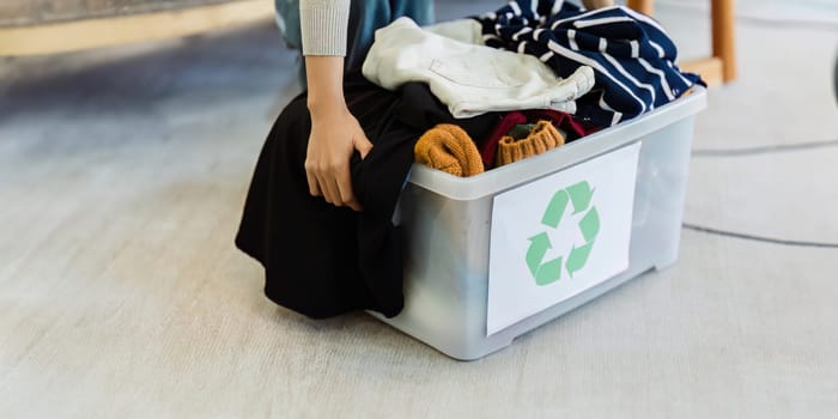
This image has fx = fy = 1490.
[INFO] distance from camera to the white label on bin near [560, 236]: 213 cm
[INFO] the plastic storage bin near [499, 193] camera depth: 202 cm
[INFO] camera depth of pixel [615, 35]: 219 cm
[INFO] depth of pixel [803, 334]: 217 cm
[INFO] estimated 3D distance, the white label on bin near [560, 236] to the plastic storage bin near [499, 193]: 15 cm
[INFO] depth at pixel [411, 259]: 211 cm
